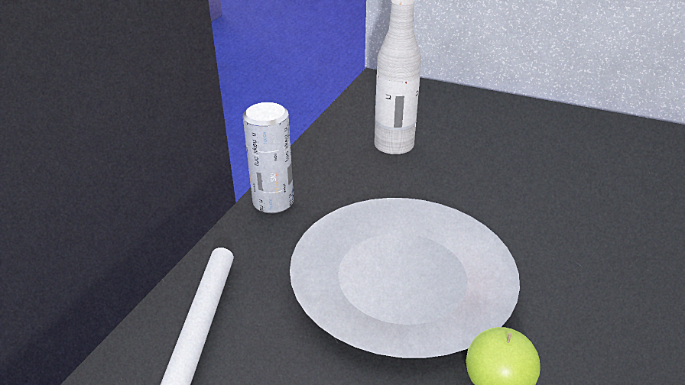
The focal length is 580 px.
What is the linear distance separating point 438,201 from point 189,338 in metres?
0.365

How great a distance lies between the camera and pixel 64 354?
1032mm

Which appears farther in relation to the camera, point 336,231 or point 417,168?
point 417,168

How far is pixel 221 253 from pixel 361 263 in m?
0.156

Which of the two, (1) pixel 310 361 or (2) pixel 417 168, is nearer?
(1) pixel 310 361

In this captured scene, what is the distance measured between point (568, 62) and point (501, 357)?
2.100ft

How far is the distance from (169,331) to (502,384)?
32.4 cm

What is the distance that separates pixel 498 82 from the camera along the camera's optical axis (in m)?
1.033

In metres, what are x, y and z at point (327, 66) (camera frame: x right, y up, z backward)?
(-0.069, 0.583, -2.700)

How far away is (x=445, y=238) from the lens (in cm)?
68.9

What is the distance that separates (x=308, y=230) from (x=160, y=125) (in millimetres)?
570

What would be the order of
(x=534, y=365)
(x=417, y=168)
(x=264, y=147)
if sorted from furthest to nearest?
(x=417, y=168)
(x=264, y=147)
(x=534, y=365)

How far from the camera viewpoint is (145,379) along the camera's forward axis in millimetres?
540

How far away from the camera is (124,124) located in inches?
40.68

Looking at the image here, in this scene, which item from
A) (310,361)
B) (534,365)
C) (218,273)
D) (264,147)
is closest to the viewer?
(534,365)

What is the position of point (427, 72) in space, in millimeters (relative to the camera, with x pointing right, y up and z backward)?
(158, 223, -1078)

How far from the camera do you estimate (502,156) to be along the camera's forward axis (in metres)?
0.848

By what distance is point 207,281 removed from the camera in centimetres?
60.6

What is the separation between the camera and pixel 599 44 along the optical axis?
0.931 meters

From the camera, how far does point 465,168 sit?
32.38 inches

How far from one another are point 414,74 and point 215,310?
410 millimetres

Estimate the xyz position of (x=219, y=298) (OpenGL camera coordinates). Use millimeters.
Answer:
(-128, -110, -603)
